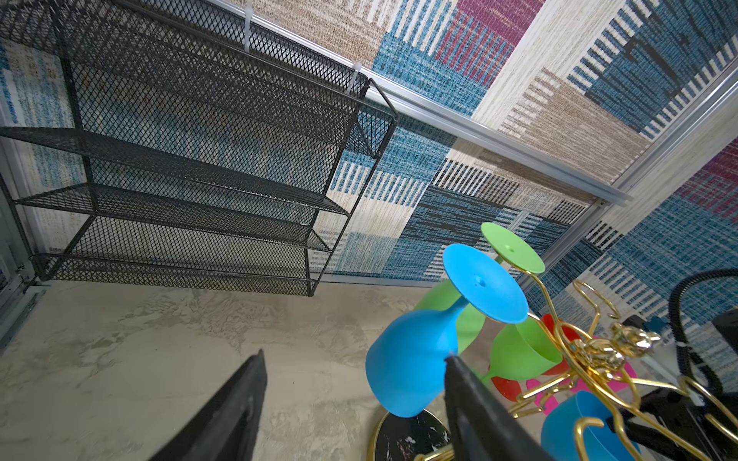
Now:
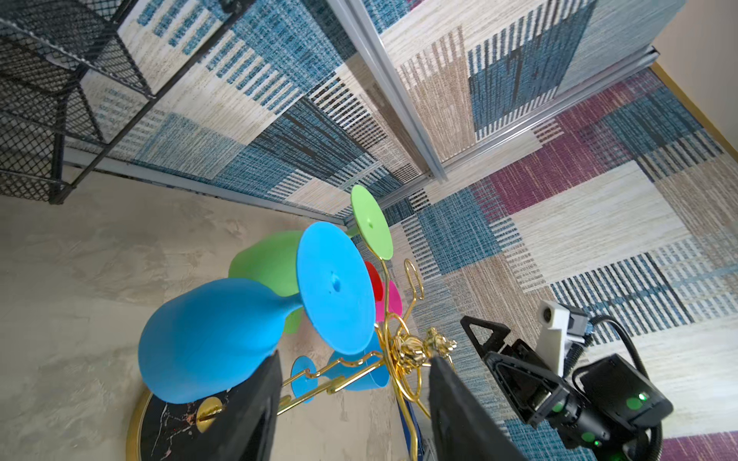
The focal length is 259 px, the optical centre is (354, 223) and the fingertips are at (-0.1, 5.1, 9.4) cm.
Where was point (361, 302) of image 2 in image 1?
[507, 293]
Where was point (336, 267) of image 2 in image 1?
[477, 271]
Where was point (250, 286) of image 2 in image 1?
[422, 312]
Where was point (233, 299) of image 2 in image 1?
[414, 323]
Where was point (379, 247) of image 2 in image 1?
[525, 264]
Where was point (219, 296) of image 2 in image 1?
[405, 324]
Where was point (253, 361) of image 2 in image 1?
[441, 363]
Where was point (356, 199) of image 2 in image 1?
[489, 231]
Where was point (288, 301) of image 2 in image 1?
[452, 309]
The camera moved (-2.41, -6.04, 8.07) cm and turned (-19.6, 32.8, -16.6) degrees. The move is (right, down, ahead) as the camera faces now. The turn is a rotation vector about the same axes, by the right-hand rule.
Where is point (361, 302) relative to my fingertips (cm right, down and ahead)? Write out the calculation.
Same point in image 1: (507, 293)
Lens distortion: small
Corrected for the turn = (507, 293) rotated by (19.6, -32.8, 16.6) degrees = (333, 213)
Shift in y = 213 - 302 = -89 px
Pixels from centre = 213 - 223 = -10 px
Depth = (focal length · move down - pixels from centre · move ahead) / shift = (259 · (-6.04) - (-10) · 8.07) / (-89) = (-1564.36 - (-80.7)) / (-89) = -1483.66 / (-89) = 16.7 cm
Right of the camera ≈ 0.5 cm
Down from the camera ≈ 4.8 cm
Offset = (right, down, depth) - fingertips = (0.5, 4.8, 16.7) - (-0.1, 5.1, 9.4) = (0.6, -0.3, 7.3) cm
Would closing now pinch that exact spot? no
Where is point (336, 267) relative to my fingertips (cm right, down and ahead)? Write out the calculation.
Same point in image 1: (477, 271)
Lens distortion: small
Corrected for the turn = (477, 271) rotated by (19.6, -32.8, 16.6) degrees = (316, 189)
Shift in y = 189 - 267 = -78 px
Pixels from centre = 189 - 223 = -34 px
Depth = (focal length · move down - pixels from centre · move ahead) / shift = (259 · (-6.04) - (-34) · 8.07) / (-78) = (-1564.36 - (-274.38)) / (-78) = -1289.98 / (-78) = 16.5 cm
Right of the camera = (x - centre x) · depth / focal length = (336 - 354) · 16.5 / 259 = -1.1 cm
Down from the camera = (y - centre y) · depth / focal length = (267 - 223) · 16.5 / 259 = 2.8 cm
Offset = (right, down, depth) - fingertips = (-1.1, 2.8, 16.5) - (-0.1, 5.1, 9.4) = (-1.0, -2.3, 7.1) cm
Would closing now pinch that exact spot? no
